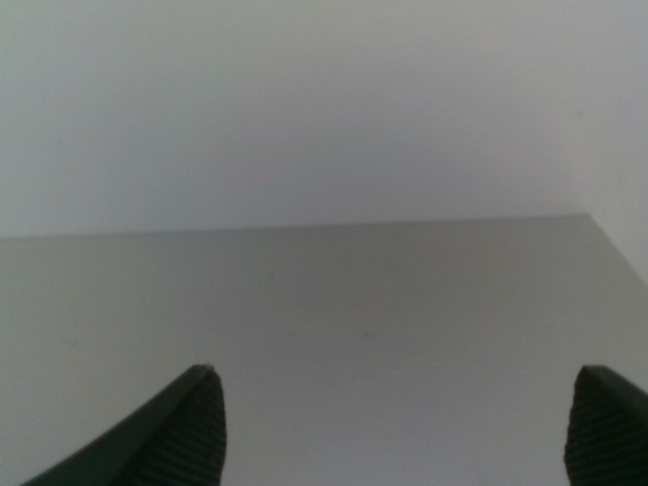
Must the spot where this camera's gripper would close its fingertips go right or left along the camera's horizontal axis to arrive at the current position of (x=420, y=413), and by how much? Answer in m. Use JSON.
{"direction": "right", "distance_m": 0.047}

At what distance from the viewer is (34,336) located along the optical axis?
1.701 ft

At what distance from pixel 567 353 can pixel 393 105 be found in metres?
0.296

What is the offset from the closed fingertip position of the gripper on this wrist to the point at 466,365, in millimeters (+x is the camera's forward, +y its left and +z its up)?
(309, -87, -54)

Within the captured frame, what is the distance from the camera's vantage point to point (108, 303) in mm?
561

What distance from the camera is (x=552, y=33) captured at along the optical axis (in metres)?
0.567

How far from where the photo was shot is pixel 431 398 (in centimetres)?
39.5

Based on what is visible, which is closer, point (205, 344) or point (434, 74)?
point (205, 344)

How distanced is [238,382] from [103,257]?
0.983 ft

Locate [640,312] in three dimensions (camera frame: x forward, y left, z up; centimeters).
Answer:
(46.8, -24.9, -5.5)

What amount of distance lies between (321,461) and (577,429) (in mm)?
263

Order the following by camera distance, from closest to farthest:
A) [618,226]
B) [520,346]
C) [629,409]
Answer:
[629,409], [520,346], [618,226]

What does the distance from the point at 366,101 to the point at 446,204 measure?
13.9 centimetres

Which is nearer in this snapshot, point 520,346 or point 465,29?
point 520,346

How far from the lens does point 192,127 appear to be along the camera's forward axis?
61.8 cm

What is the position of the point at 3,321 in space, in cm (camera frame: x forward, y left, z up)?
(54.6, 27.7, -6.8)

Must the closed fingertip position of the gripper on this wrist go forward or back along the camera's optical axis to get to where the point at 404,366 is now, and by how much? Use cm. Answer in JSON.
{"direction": "forward", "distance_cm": 31.4}

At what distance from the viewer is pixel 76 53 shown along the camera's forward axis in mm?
593

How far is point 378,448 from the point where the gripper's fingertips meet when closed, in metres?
0.256

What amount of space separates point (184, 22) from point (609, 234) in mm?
487

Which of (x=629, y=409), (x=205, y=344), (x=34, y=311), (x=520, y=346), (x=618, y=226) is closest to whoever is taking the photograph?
(x=629, y=409)

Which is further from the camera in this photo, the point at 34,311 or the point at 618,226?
the point at 618,226

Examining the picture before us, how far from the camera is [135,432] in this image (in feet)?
0.296

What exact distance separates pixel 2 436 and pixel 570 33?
56.6cm

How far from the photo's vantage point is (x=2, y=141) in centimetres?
63.2

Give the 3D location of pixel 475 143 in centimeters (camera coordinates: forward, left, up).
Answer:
(61.6, -15.5, 10.1)

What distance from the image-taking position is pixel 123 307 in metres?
0.553
